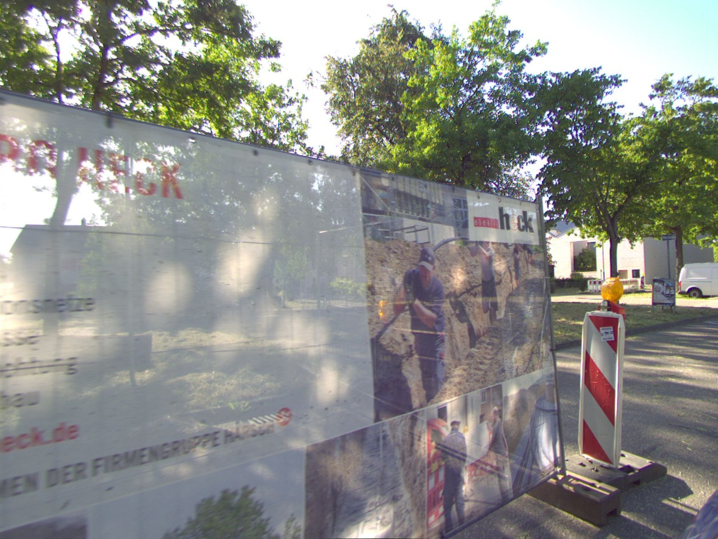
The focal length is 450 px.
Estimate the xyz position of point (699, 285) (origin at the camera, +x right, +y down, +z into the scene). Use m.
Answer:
(20.05, 0.94, 25.46)

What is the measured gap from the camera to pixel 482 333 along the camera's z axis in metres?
10.4

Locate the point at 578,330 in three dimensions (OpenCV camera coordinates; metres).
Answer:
(5.15, 1.38, 10.27)

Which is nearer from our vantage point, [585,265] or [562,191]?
[562,191]

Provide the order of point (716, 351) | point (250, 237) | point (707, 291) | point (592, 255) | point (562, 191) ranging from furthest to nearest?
point (592, 255) → point (707, 291) → point (562, 191) → point (716, 351) → point (250, 237)

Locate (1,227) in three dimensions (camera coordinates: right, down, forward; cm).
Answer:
(-90, -10, 116)

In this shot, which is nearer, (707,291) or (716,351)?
(716,351)

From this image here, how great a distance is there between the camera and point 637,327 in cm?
1140

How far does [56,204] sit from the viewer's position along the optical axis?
4.01ft

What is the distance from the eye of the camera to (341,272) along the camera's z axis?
5.82ft

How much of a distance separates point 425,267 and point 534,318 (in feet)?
39.5

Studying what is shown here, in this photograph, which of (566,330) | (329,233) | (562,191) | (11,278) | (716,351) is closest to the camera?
(11,278)

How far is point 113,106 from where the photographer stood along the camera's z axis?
1.32m

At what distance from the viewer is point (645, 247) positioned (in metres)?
54.3

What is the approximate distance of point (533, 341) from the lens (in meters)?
8.95

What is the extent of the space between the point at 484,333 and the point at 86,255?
9.92m

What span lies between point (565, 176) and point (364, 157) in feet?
50.8

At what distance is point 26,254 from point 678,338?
1176 centimetres

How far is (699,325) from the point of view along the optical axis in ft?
39.2

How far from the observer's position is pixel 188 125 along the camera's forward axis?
153 centimetres

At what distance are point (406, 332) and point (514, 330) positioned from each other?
13.2 ft

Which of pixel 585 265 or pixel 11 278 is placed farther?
pixel 585 265

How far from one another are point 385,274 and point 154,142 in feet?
3.26
